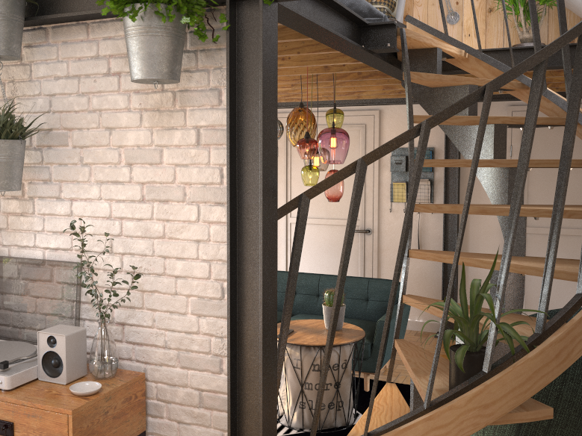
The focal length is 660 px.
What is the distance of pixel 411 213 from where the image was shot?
2394mm

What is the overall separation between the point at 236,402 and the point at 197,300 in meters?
0.40

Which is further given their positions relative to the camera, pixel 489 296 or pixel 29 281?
pixel 29 281

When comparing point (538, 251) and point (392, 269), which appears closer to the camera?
point (538, 251)

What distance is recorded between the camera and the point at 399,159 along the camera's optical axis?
6884 mm

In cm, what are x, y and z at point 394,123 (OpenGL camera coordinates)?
(107, 99, -693)

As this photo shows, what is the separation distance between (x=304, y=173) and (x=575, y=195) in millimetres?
3117

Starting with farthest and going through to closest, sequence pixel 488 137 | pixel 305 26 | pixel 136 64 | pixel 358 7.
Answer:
pixel 358 7 → pixel 488 137 → pixel 305 26 → pixel 136 64

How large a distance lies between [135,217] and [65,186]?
37cm

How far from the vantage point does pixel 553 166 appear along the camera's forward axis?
3.34 metres

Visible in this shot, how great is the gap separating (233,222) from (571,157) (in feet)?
4.18

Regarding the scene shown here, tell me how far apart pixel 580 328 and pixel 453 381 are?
504mm

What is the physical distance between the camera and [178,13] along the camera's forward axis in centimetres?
221

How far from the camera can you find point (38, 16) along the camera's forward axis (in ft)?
8.61

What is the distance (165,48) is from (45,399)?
4.21 feet

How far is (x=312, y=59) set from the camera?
411cm

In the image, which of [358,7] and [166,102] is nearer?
[166,102]

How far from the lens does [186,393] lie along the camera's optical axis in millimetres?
2553

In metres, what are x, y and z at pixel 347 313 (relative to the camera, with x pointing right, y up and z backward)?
(0.48, -0.81, -5.72)

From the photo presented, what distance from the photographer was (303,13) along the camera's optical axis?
272 cm

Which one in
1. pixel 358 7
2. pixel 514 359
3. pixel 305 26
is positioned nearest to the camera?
pixel 514 359

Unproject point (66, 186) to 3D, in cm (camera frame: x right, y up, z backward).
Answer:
(-93, 13, -269)

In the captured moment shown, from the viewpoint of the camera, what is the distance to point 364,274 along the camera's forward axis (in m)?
7.15
